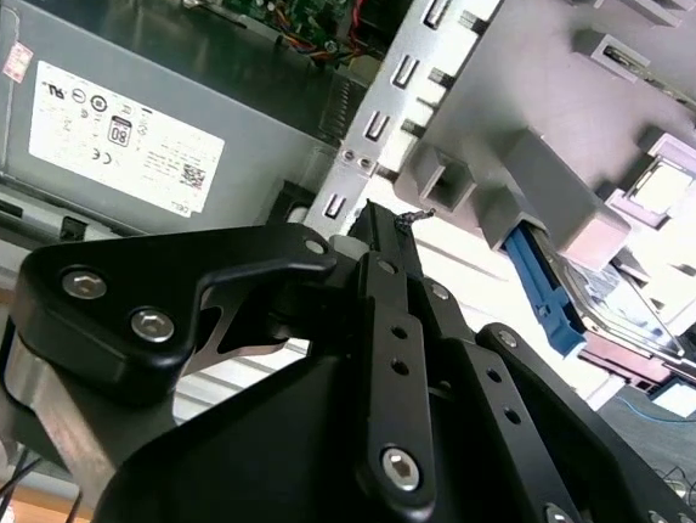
Q: Could you estimate how far point (x=633, y=410) is from the camera? Use inches. No need to be exact.
A: approximately 65 inches
Q: Report the depth value at point (x=682, y=86). Use inches. No need to be exact.
A: approximately 13 inches
Q: I wonder if point (x=564, y=406) is further away from the camera than point (x=601, y=99).
A: no
